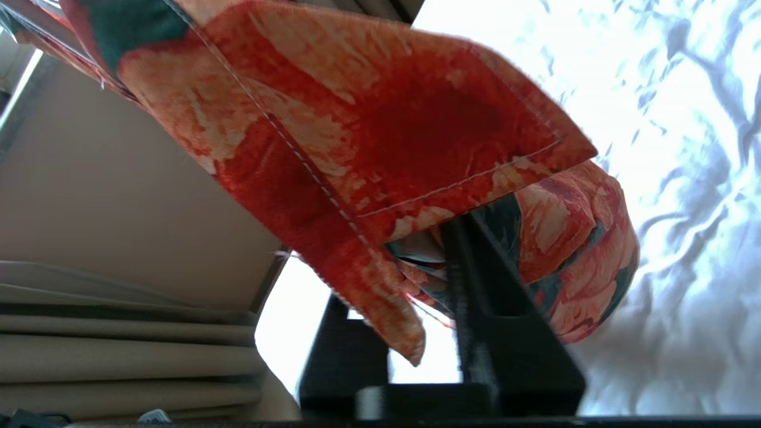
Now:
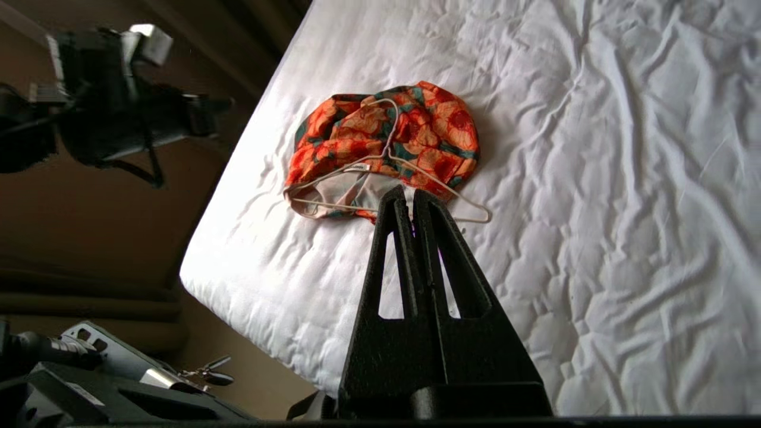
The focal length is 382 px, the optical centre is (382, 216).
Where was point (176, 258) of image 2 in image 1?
[264, 284]
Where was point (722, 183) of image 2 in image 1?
out of view
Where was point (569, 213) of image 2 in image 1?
[717, 383]
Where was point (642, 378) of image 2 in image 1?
out of view
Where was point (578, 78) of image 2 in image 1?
[741, 184]
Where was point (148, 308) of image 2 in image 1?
[236, 333]
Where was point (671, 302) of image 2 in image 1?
out of view
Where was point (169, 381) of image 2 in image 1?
out of view
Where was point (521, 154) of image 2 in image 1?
[646, 282]
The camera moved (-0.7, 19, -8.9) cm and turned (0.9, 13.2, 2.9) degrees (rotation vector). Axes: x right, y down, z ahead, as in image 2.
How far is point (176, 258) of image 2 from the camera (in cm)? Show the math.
In image 1: (264, 284)
Lens distortion: small
With the camera's turn undone = (264, 284) rotated by (-0.9, -13.2, -2.9) degrees = (162, 307)
Parallax in y = 307 - 258 = 49 px
Pixels from centre = 307 - 216 = 91 px
Depth = (focal length × move down - pixels from centre × move ahead) / parallax = (382 × 19 - 91 × (-8.9)) / 49 = (7258 - (-809.9)) / 49 = 8067.9 / 49 = 164.7 cm
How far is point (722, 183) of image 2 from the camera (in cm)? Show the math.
In image 1: out of view, so can't triangulate
Depth ≈ 53.5 cm
